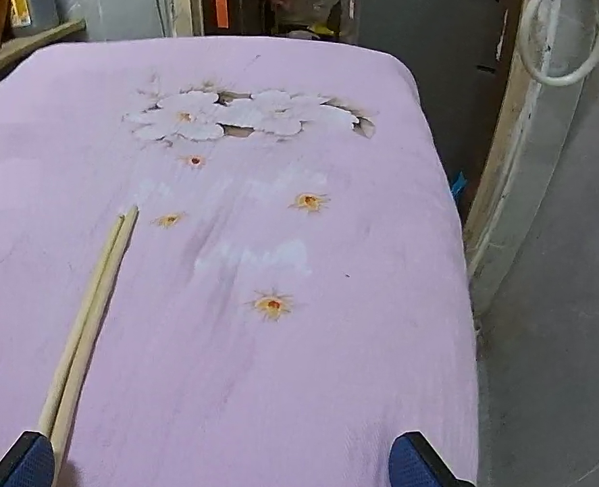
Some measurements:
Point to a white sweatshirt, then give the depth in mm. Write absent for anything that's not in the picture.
absent

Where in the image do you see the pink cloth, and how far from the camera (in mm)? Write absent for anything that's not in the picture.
(283, 404), 125 millimeters

